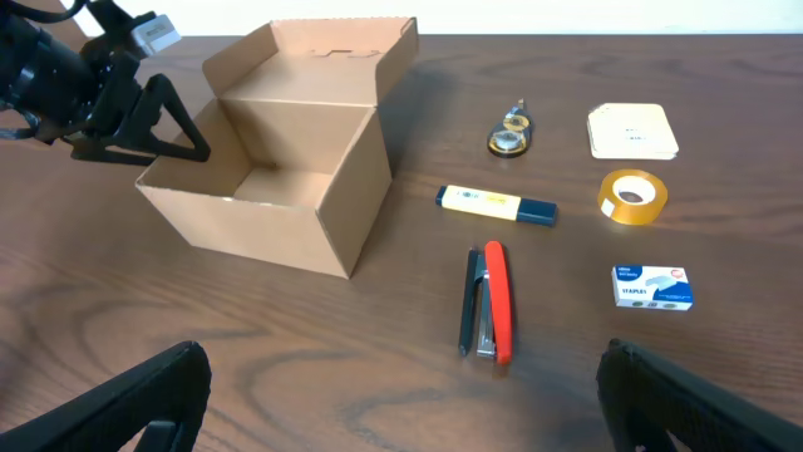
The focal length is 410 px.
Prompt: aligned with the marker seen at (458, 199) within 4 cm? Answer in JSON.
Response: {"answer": false}

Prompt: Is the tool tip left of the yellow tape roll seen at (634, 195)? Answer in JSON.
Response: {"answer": true}

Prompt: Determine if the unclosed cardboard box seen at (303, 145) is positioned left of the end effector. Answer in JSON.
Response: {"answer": true}

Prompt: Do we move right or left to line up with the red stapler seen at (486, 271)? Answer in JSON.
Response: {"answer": "right"}

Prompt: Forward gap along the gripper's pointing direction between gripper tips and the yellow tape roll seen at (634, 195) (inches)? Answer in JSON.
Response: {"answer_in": 11.1}

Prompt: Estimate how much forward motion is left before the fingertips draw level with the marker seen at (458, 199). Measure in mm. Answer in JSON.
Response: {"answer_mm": 311}

